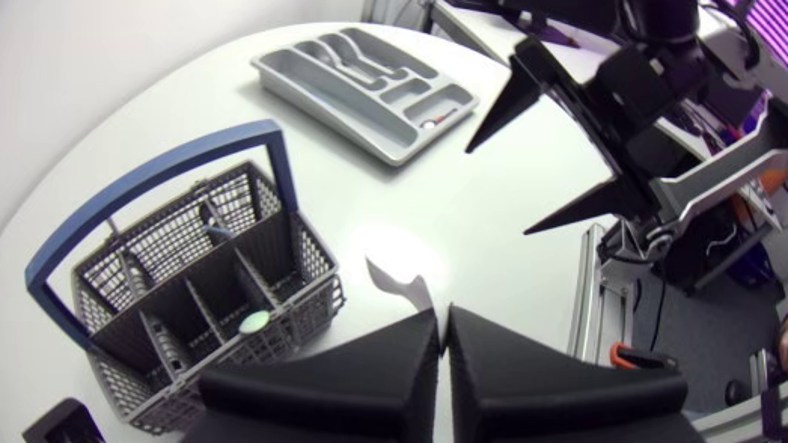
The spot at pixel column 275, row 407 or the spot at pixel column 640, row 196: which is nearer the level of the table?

spot at pixel column 640, row 196

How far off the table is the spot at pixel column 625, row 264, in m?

0.075

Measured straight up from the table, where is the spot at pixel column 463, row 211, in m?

0.000

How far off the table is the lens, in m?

0.348

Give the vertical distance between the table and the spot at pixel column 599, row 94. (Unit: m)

0.277

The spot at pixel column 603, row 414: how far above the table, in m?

0.311

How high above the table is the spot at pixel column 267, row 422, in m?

0.296

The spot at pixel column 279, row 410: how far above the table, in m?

0.300

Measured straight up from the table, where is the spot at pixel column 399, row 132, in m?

0.016

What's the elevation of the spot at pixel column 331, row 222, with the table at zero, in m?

0.000

